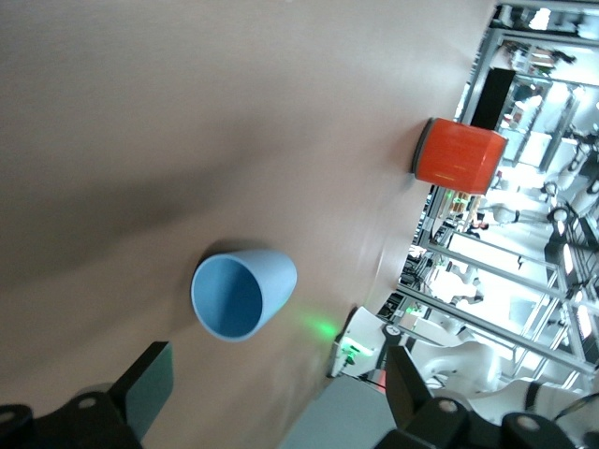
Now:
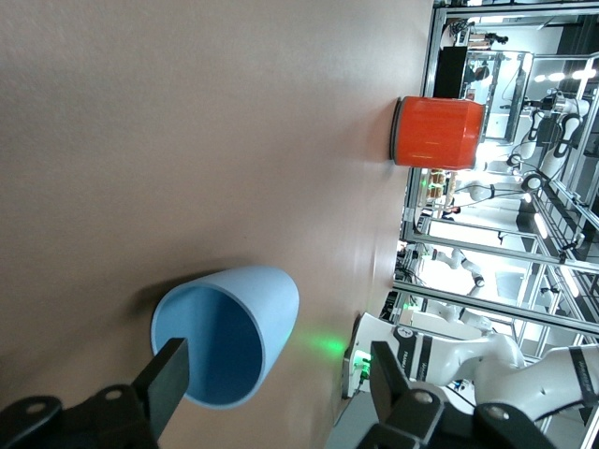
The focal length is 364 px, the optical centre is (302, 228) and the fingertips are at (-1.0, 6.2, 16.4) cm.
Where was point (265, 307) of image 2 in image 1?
[269, 279]
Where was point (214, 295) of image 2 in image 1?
[235, 265]
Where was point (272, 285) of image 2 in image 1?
[277, 265]
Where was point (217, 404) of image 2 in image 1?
[223, 335]
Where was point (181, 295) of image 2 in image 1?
[213, 261]
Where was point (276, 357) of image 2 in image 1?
[270, 317]
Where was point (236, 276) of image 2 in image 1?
[252, 254]
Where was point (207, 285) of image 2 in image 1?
[231, 258]
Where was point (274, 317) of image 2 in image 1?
[274, 288]
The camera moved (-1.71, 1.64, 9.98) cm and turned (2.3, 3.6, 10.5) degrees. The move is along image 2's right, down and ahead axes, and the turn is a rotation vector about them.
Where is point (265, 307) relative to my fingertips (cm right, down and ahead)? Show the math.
In image 1: (269, 279)
Lens distortion: small
Without the rotation = (269, 279) rotated by (-2.3, -3.6, -10.5) degrees = (257, 302)
Disparity in x = 257 − 265 = -8 px, too small to triangulate
Estimated depth ≈ 22.9 cm
Right of the camera = (x − centre x) × depth ÷ focal length = (265 − 302) × 22.9 ÷ 364 = -2.3 cm
Down from the camera = (y − centre y) × depth ÷ focal length = (307 − 228) × 22.9 ÷ 364 = 5.0 cm
Offset = (right, down, depth) − fingertips = (-2.3, 5.0, 22.9) − (-1.0, 6.2, 16.4) = (-1.3, -1.2, 6.5) cm
Between the fingers? no
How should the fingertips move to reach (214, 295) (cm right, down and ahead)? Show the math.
In image 1: (235, 265)
Lens distortion: small
Without the rotation = (235, 265) rotated by (-2.3, -3.6, -10.5) degrees = (220, 294)
Disparity in x = 220 − 214 = 6 px, too small to triangulate
Estimated depth ≈ 27.8 cm
Right of the camera = (x − centre x) × depth ÷ focal length = (214 − 302) × 27.8 ÷ 364 = -6.7 cm
Down from the camera = (y − centre y) × depth ÷ focal length = (295 − 228) × 27.8 ÷ 364 = 5.1 cm
Offset = (right, down, depth) − fingertips = (-6.7, 5.1, 27.8) − (-1.0, 6.2, 16.4) = (-5.7, -1.1, 11.4) cm
Between the fingers? no
